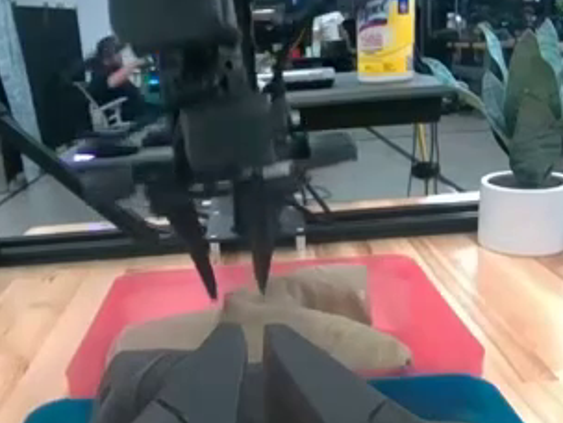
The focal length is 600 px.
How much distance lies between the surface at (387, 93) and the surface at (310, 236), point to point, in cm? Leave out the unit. 44.9
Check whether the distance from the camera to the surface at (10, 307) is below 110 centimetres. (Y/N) Y
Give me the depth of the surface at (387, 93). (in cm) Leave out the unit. 111.4
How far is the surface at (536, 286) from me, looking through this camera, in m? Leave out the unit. 0.614
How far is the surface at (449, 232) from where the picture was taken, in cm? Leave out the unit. 78.2
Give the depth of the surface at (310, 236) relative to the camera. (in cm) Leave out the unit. 76.5
